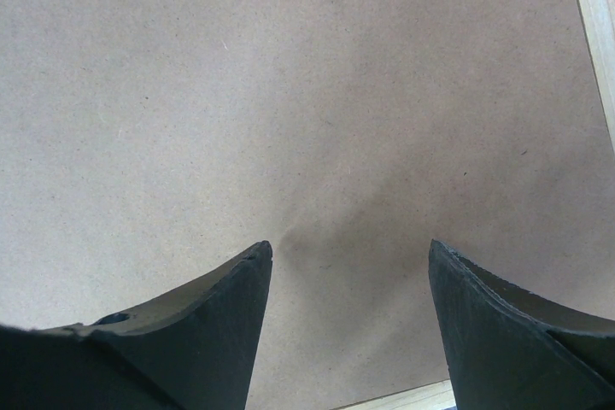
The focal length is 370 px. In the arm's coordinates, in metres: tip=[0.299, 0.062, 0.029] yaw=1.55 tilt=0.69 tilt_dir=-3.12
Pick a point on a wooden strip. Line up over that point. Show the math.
Wooden strip: pixel (606, 19)
Spot straight below the gripper: (350, 239)
Offset right in the image ≈ 0.097 m
Offset up in the image ≈ 0.089 m
Image right, in the arm's axes = (cos(yaw), sin(yaw)) = (cos(1.55), sin(1.55)) = (0.021, 1.000)
Image up, in the arm's axes = (-sin(yaw), cos(yaw)) = (-1.000, 0.021)
Move = offset right * image right + offset up * image up = 0.097 * (0.021, 1.000) + 0.089 * (-1.000, 0.021) = (-0.087, 0.099) m
New position = tip + move = (0.299, 0.062) + (-0.087, 0.099) = (0.212, 0.161) m
Distance to move = sqrt((-0.087)^2 + 0.099^2) = 0.132 m
Lined up before the move (within 0.02 m)? 0.132 >= 0.02, so no
